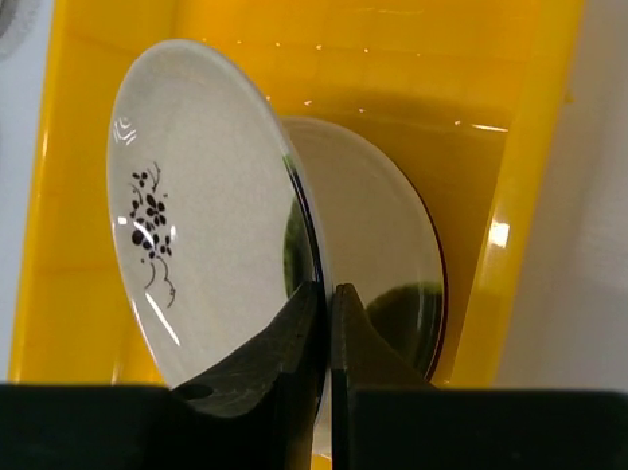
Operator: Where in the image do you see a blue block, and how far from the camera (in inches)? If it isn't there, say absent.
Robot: absent
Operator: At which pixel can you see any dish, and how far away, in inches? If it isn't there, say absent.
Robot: column 377, row 223, 7.8 in
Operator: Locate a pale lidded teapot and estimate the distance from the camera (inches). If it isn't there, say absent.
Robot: absent
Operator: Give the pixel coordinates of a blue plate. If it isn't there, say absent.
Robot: absent
